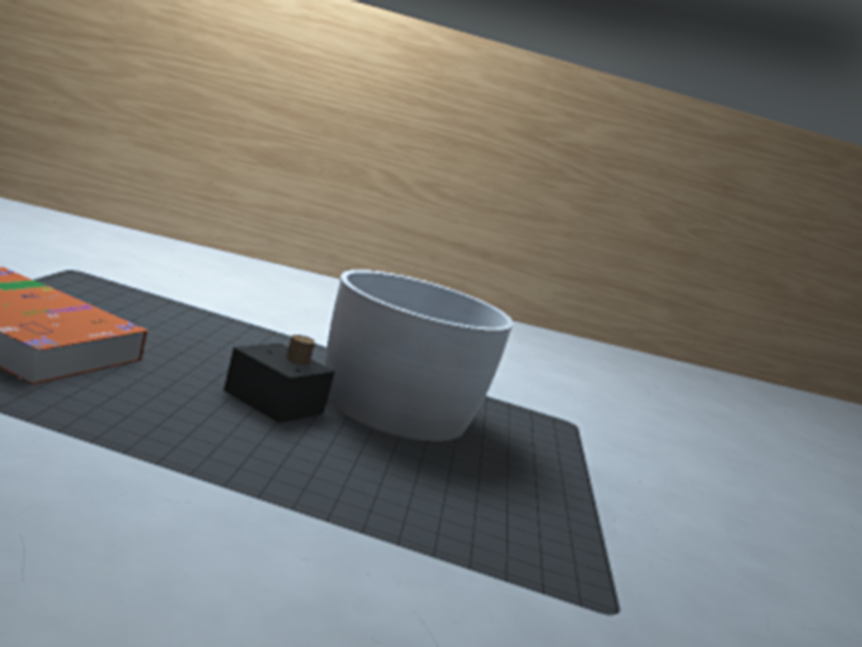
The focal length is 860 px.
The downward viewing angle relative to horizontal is 13°.
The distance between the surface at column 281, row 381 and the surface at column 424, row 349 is 12 cm.
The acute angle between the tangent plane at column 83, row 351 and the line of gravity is 2°.
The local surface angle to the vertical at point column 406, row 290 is 1°.
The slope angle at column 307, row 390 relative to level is 90°.
